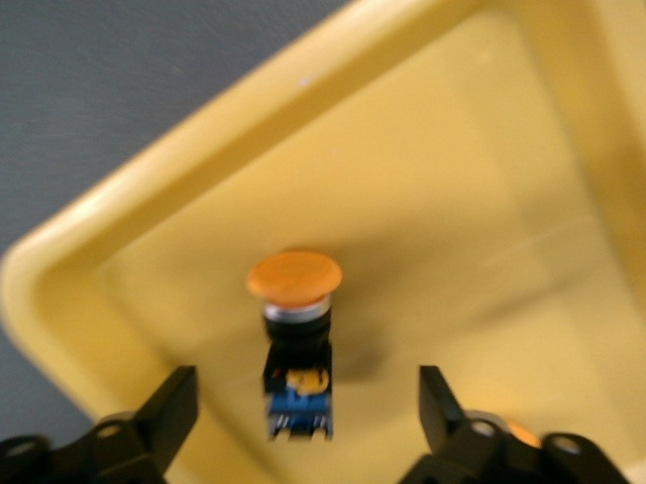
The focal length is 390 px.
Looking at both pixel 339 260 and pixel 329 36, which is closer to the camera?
pixel 329 36

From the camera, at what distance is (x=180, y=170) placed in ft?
0.47

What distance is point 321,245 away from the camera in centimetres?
18.1

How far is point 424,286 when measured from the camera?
0.19 m

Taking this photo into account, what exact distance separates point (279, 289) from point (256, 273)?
0.02 metres

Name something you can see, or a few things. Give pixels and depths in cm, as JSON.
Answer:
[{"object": "yellow tray", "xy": [151, 170], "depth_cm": 14.2}]

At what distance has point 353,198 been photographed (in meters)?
0.17

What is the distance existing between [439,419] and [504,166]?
0.11 meters

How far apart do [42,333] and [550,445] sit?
0.19 meters

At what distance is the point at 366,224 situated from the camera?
17.7cm

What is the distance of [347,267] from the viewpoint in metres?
0.18

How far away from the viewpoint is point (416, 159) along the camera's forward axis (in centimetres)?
16.7

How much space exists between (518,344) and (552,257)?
4.8cm

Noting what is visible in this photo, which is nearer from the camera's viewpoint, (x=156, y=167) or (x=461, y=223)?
(x=156, y=167)

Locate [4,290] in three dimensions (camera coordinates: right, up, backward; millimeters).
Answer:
(-128, -19, -154)

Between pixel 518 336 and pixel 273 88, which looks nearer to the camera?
pixel 273 88

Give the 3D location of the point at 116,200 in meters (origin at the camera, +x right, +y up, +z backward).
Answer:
(-0.078, 0.016, -0.144)

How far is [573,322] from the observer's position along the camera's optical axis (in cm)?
19.2
